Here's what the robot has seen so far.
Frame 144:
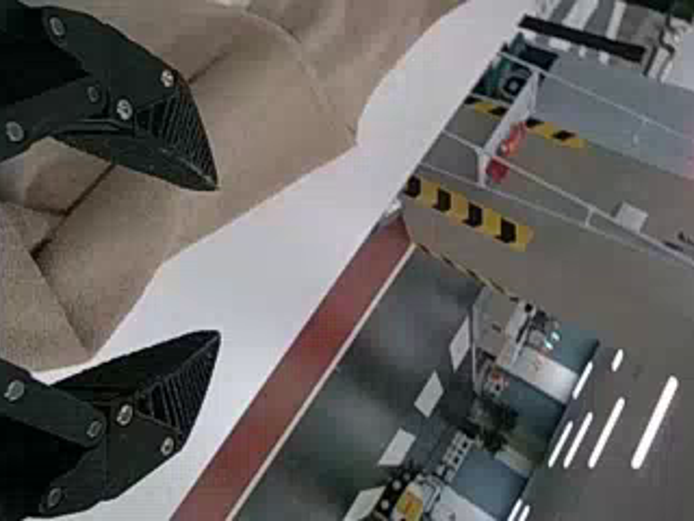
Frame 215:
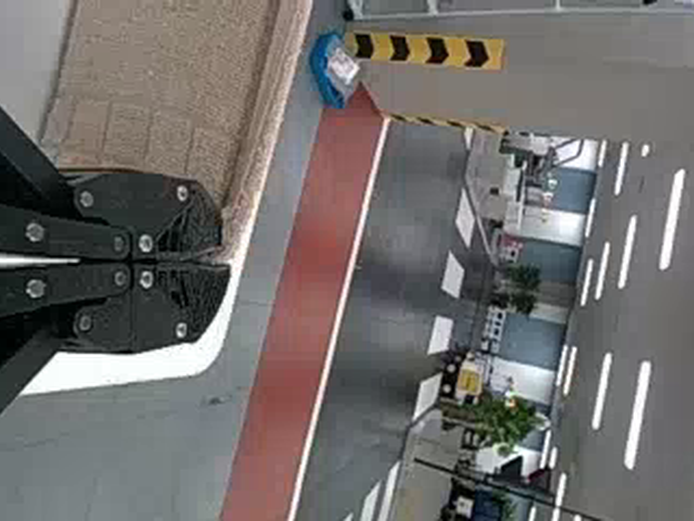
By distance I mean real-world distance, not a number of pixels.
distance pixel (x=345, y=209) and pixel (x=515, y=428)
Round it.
7.0 m
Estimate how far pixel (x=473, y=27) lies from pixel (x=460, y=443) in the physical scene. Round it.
8.6 m
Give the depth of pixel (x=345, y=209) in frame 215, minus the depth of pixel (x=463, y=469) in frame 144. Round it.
-10.8 m
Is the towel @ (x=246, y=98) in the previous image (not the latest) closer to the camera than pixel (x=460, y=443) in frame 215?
Yes
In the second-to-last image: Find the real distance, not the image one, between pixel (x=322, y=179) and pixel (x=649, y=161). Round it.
2.4 m
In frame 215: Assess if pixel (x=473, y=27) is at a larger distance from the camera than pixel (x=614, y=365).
No
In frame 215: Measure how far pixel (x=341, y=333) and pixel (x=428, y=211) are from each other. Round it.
2.1 m
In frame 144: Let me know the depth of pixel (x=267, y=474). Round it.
3.2 m
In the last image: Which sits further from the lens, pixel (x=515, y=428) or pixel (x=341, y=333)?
Pixel (x=515, y=428)
